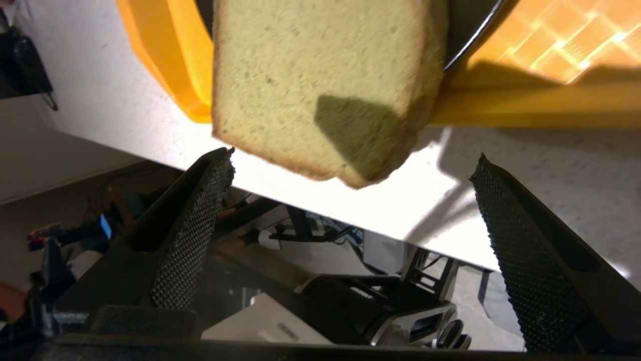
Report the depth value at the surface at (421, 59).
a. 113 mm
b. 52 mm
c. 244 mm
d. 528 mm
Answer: a.
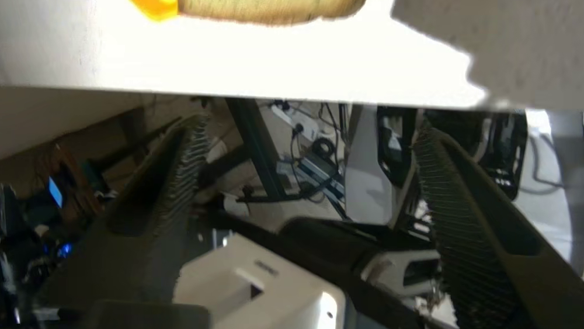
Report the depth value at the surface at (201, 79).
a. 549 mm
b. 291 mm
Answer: b.
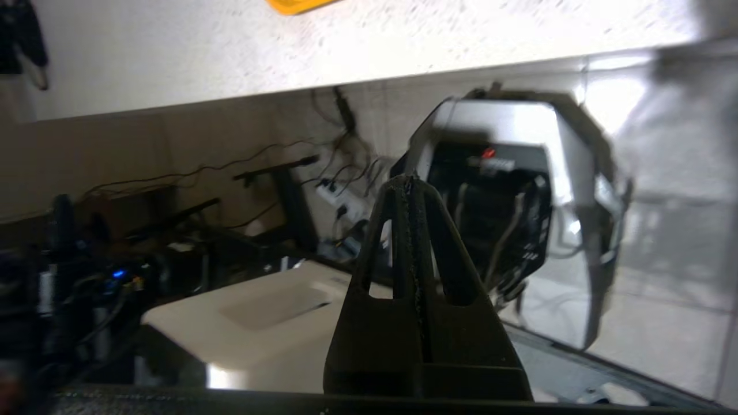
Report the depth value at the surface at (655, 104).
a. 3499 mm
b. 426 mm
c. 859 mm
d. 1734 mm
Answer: c.
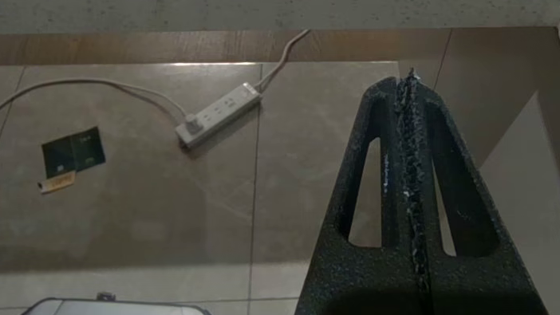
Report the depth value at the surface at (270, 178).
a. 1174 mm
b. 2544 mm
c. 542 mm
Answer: a.
